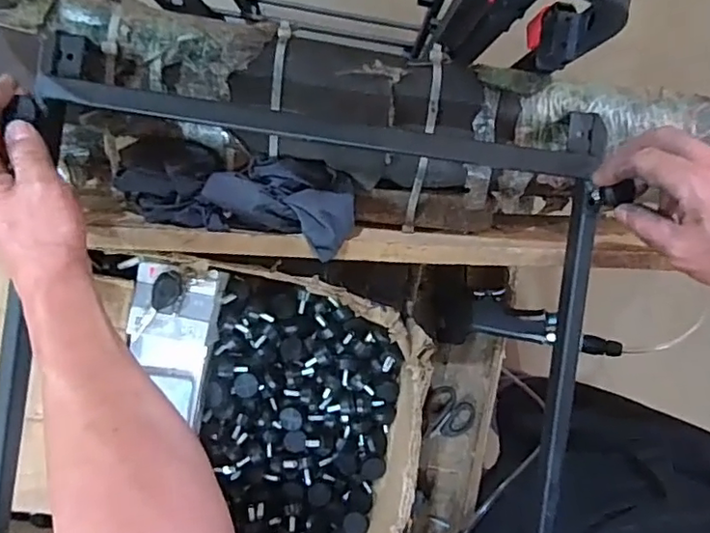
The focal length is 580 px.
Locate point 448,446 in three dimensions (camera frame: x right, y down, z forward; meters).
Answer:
(0.126, 0.244, 0.779)

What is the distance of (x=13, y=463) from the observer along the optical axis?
0.508 metres

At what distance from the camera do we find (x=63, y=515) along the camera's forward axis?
354 mm

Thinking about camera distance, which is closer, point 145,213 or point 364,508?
point 145,213

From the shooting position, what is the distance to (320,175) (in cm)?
55.9

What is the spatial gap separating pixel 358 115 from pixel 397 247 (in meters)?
0.128

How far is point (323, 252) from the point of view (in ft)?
1.746

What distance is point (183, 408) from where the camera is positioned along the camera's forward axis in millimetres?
638

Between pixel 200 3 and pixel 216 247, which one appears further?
pixel 200 3

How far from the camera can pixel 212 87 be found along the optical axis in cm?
53.2

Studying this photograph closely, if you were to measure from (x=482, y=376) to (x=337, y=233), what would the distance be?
0.348m

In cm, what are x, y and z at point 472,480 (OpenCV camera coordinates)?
(15.2, 27.7, 74.4)

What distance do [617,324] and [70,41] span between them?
40.06 inches

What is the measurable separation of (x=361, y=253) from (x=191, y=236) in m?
0.159

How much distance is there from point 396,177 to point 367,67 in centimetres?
10.5

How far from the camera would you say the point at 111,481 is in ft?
1.173

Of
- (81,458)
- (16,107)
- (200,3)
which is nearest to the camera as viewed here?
(81,458)

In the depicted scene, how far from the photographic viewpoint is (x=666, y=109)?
0.553 metres

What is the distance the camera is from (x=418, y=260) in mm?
558

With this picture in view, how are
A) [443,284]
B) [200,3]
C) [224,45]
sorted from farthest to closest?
[200,3] → [443,284] → [224,45]

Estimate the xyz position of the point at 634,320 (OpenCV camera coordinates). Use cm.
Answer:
(54.0, 10.4, 110.9)

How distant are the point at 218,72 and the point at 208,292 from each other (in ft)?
0.706

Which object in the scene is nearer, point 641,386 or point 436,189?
point 436,189
